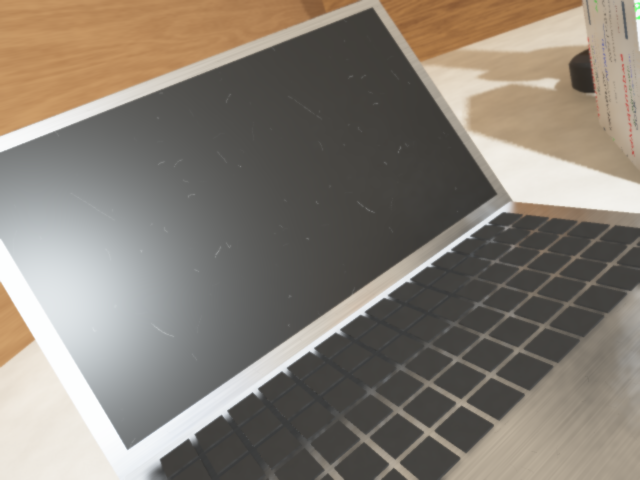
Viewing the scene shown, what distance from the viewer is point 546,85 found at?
65.2 centimetres

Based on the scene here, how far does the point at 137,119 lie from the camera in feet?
0.903

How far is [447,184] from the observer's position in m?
0.331

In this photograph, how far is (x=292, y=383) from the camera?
0.805 feet

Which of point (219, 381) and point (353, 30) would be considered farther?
point (353, 30)

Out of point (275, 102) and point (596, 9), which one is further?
point (596, 9)

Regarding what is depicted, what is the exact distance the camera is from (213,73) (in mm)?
298

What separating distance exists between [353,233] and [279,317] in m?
0.071

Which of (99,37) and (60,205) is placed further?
(99,37)

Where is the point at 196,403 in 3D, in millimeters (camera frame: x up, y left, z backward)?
(-85, 65, -247)

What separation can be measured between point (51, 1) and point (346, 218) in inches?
20.33

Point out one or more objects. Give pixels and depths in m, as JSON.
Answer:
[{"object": "laptop", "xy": [317, 277], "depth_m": 0.285}]

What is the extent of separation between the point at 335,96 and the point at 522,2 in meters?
2.885

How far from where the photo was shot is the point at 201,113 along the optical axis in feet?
0.946

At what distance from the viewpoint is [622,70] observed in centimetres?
32.7

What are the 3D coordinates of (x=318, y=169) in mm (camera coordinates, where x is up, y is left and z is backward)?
(45, 1, -303)

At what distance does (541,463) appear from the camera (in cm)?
16.0

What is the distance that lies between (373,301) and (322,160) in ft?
0.314
